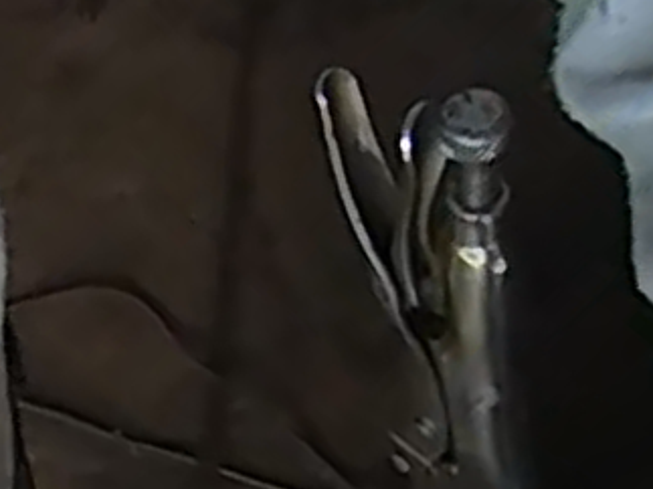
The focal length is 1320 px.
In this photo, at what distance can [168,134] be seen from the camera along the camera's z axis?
1.512m

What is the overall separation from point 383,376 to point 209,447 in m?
0.186

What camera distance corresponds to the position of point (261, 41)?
1.569 m

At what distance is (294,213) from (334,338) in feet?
0.479

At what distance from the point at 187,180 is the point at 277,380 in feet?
0.903

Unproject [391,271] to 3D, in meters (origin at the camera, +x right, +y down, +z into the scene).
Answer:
(0.014, 0.006, 0.282)

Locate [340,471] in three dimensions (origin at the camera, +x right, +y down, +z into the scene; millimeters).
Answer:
(13, 220, 1271)

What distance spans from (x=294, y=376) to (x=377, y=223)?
1.048 m

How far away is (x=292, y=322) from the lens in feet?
4.385

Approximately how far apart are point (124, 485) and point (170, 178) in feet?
1.237

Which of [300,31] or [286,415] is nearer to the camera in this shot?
[286,415]

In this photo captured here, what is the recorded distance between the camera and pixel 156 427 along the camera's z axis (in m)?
1.262

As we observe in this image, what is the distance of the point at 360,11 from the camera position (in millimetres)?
1526

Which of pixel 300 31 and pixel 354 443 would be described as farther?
pixel 300 31

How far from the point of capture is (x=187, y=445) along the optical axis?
126.4 centimetres

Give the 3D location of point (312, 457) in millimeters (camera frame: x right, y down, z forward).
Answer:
(-14, 207, 1277)

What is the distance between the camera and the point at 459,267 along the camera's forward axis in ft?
0.847

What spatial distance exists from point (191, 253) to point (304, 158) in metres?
0.158

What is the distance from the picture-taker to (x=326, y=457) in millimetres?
1281

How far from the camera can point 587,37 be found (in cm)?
19.9
